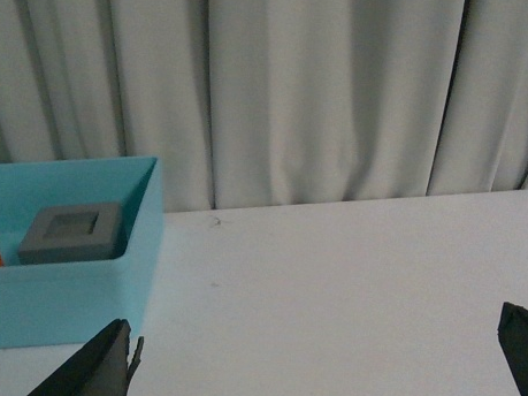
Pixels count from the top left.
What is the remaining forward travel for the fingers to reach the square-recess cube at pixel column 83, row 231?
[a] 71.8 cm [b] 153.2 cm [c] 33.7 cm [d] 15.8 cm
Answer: c
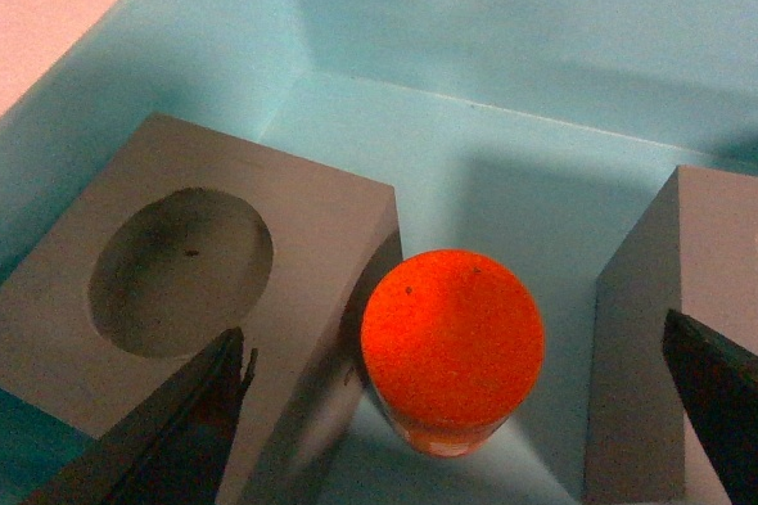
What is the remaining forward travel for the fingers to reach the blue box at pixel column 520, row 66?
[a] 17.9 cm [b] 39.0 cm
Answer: a
